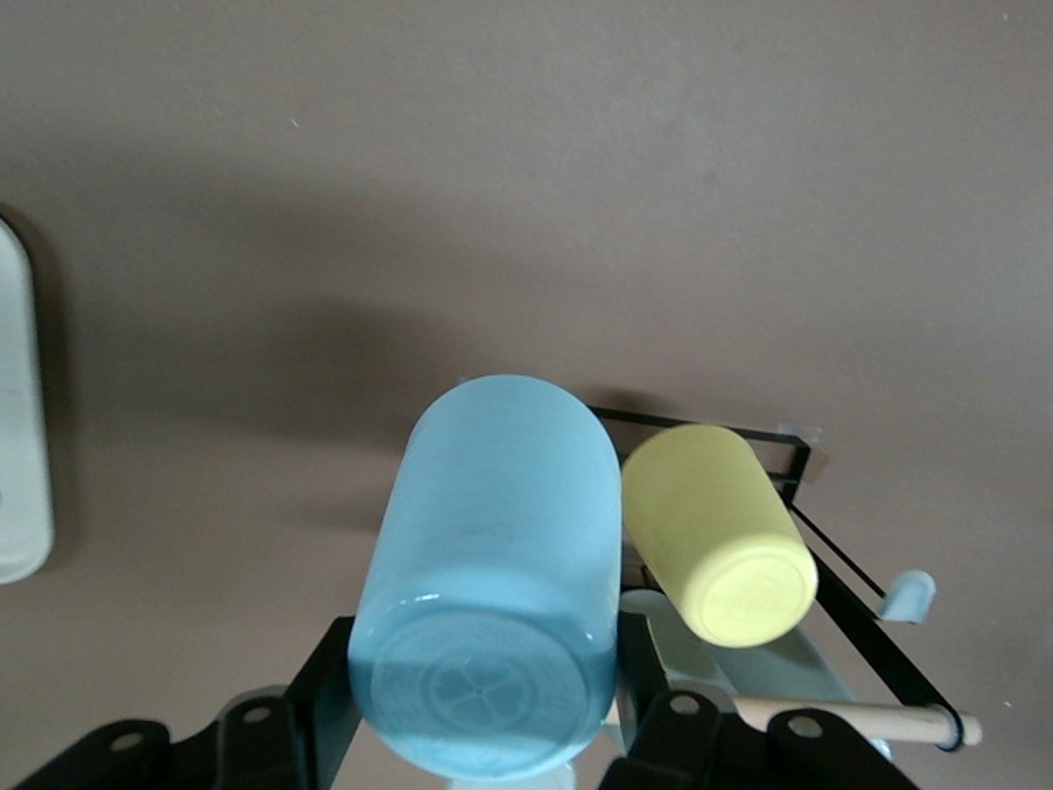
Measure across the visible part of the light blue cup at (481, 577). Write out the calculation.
Actual size ≈ 5.4 cm
Edges: (369, 572), (617, 583)
Size in the image = √((617 - 369)² + (583 - 572)²) = 248 px
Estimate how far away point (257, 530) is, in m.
0.393
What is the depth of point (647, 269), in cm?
36.9
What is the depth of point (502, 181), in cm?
34.0
